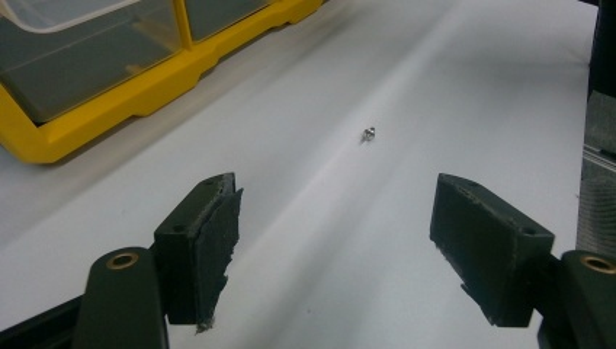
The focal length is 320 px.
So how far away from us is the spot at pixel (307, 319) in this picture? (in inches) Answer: 6.9 in
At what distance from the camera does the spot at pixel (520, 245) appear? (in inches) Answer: 2.7 in
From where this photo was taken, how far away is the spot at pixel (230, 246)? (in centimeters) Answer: 9.1 cm
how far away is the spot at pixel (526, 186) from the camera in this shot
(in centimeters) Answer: 24.1 cm
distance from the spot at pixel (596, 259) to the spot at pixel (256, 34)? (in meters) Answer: 0.309 m
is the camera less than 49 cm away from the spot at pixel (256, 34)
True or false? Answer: True
